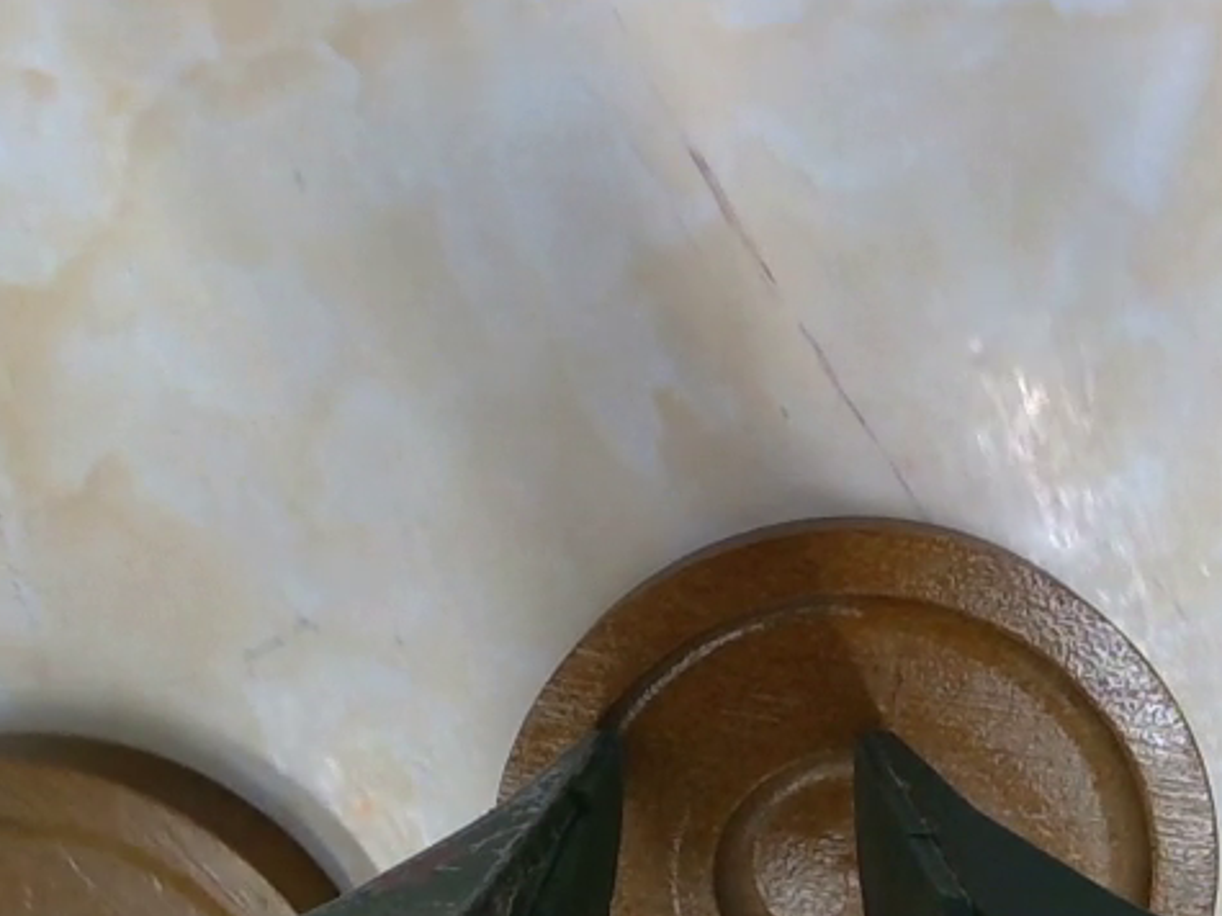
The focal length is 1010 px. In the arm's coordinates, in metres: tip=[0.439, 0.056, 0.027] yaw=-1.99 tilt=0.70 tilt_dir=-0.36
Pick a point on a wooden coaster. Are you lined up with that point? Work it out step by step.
Wooden coaster: at (742, 670)
Spot straight below the gripper: (736, 741)
Error right in the image ≈ 0.001 m
Error up in the image ≈ 0.012 m
Image right, in the arm's axes = (cos(yaw), sin(yaw)) = (cos(-1.99), sin(-1.99)) = (-0.407, -0.913)
Image up, in the arm's axes = (-sin(yaw), cos(yaw)) = (0.913, -0.407)
Move = error right × image right + error up × image up = 0.001 × (-0.407, -0.913) + 0.012 × (0.913, -0.407) = (0.011, -0.006) m
Target = tip + move = (0.439, 0.056) + (0.011, -0.006) = (0.450, 0.050) m
Length of the move = √(0.011² + (-0.006)²) = 0.013 m
Lined up (within 0.02 m)? 0.013 < 0.02, so yes
